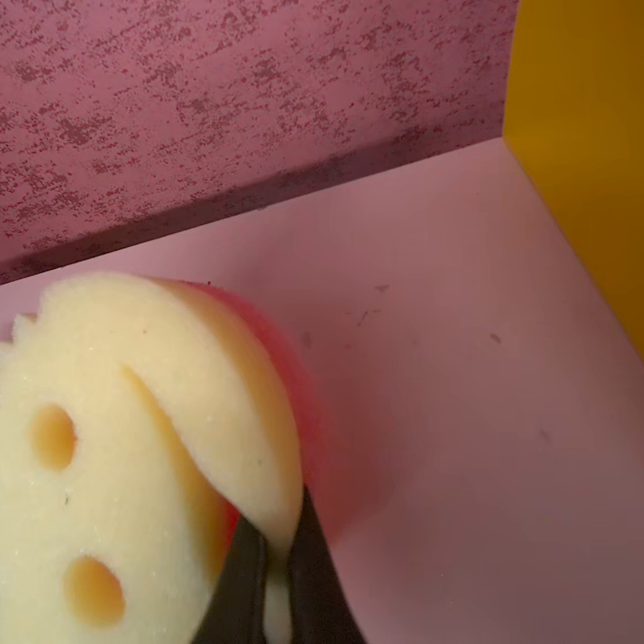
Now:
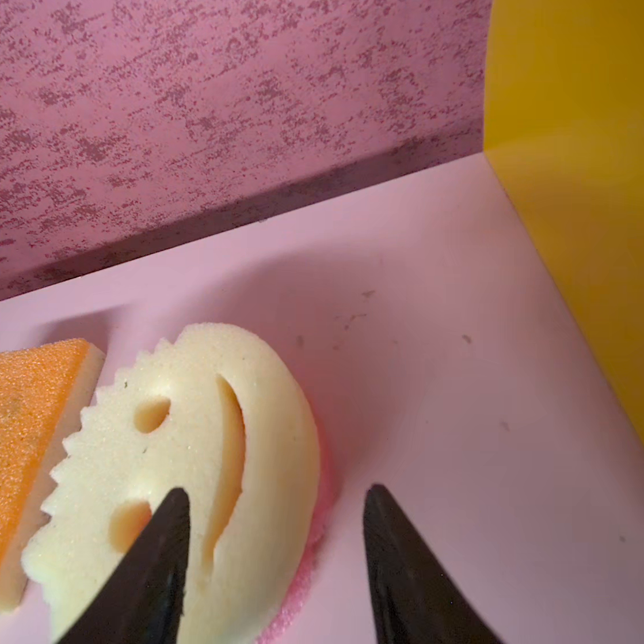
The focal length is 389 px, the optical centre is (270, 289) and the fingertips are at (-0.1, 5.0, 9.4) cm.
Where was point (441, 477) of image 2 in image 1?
[465, 497]
